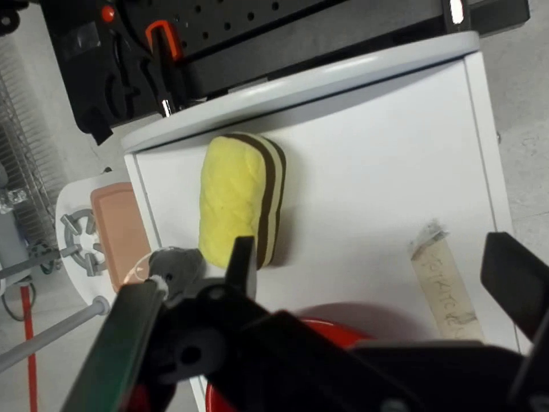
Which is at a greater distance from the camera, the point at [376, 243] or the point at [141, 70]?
the point at [141, 70]
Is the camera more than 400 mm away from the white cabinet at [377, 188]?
nope
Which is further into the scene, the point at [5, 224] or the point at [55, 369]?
the point at [55, 369]
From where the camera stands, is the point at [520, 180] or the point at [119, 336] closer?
the point at [119, 336]
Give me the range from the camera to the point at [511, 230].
233 mm
